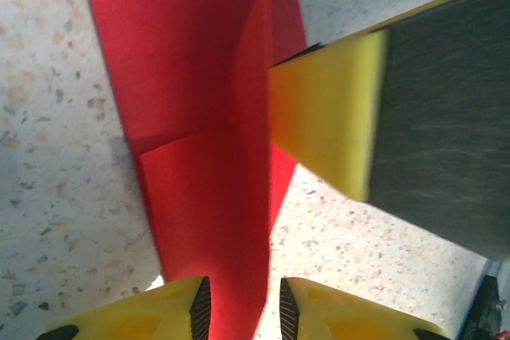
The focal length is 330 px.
Needed: the hand-frame displacement taking the fingertips to the red paper at (188, 45). (in centimeters) Leave out the unit. Use signs: + is right and up and forward. Answer: -1.9, +6.1, +4.7
Where does the black foam-textured block at (439, 177) sit laterally compared with the fingertips? (in centimeters) Leave out the unit. Positive means right. Answer: +3.9
Depth to the black foam-textured block at (439, 177), please. (in centimeters) Leave out the unit. Answer: 6.6
